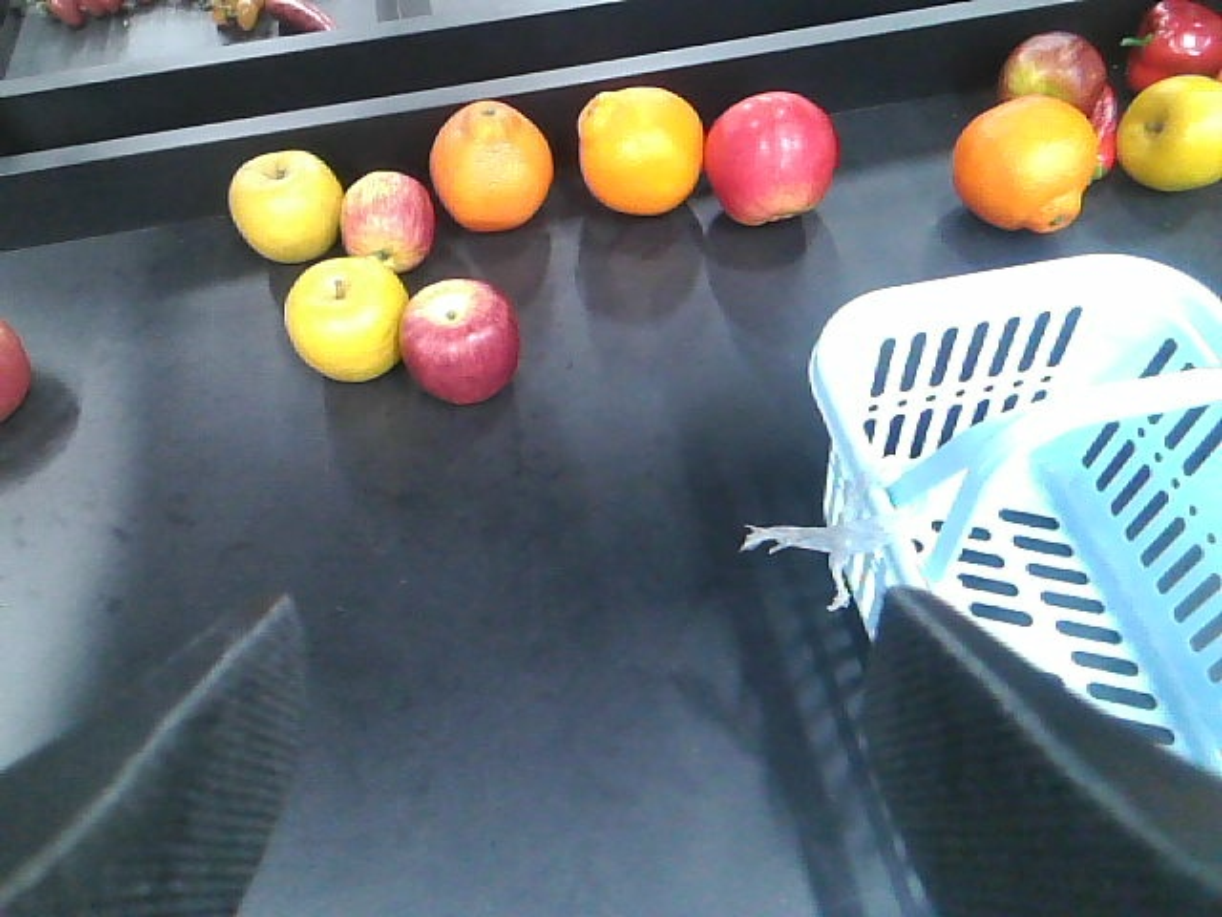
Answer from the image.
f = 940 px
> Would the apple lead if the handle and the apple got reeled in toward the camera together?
no
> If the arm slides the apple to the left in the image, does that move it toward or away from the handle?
away from
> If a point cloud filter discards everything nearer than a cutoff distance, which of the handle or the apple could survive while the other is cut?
the apple
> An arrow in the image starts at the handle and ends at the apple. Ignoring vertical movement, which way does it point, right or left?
left
